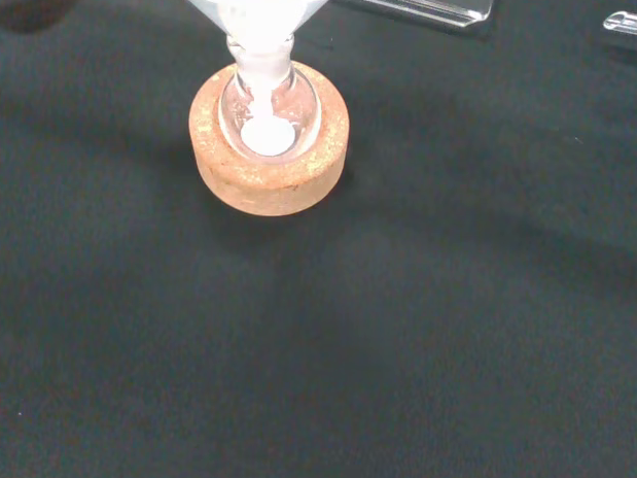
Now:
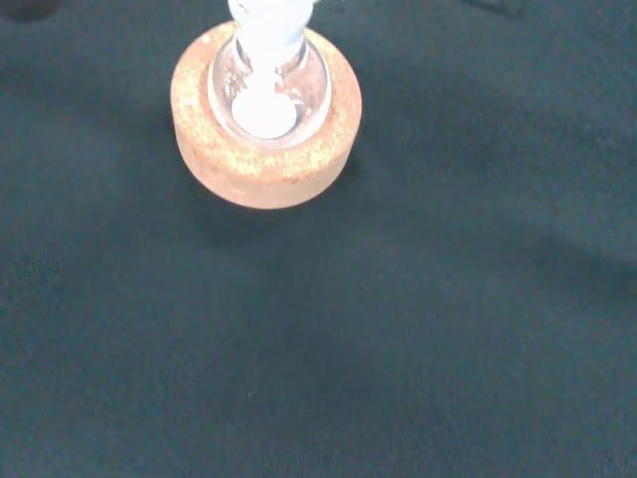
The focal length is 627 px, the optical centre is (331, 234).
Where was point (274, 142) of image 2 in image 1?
[276, 158]
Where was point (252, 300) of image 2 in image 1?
[267, 293]
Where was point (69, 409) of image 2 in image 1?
[118, 390]
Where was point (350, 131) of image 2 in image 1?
[340, 143]
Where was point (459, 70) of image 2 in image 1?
[437, 89]
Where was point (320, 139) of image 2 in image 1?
[315, 151]
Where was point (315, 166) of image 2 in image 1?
[311, 174]
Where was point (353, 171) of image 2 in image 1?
[348, 180]
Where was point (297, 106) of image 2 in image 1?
[295, 127]
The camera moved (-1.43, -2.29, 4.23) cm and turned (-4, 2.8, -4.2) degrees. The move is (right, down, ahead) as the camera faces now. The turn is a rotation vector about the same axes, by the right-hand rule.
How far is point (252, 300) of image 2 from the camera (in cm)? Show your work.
In image 1: (267, 293)
Lens distortion: small
Corrected for the turn = (267, 293) rotated by (4, -2.8, 4.2) degrees = (234, 243)
Shift in y = 243 - 300 = -57 px
Pixels from centre = 243 - 234 = 9 px
Depth = (focal length · move down - pixels from centre · move ahead) / shift = (627 · (-2.29) - 9 · 4.23) / (-57) = (-1435.83 - 38.07) / (-57) = -1473.9 / (-57) = 25.9 cm
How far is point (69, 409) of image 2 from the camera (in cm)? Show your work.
In image 1: (118, 390)
Lens distortion: small
Corrected for the turn = (118, 390) rotated by (4, -2.8, 4.2) degrees = (77, 330)
Shift in y = 330 - 409 = -79 px
Pixels from centre = 330 - 234 = 96 px
Depth = (focal length · move down - pixels from centre · move ahead) / shift = (627 · (-2.29) - 96 · 4.23) / (-79) = (-1435.83 - 406.08) / (-79) = -1841.91 / (-79) = 23.3 cm
